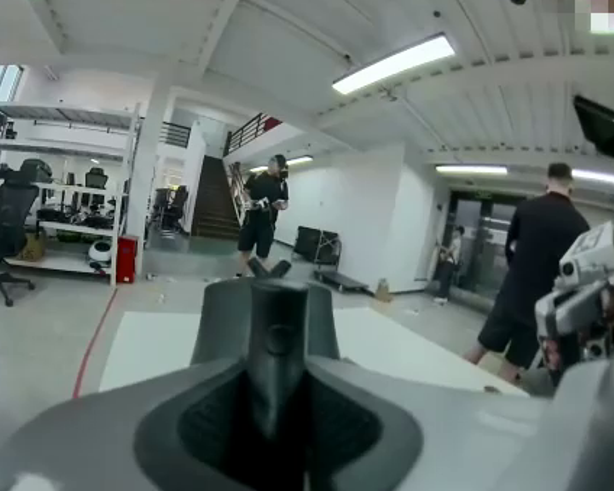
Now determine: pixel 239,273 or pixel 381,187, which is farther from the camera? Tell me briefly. Pixel 381,187 is the farther one.
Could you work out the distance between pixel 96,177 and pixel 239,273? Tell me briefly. Estimated: 3.71 metres.
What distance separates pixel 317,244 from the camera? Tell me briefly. Looks like 4.27 metres.
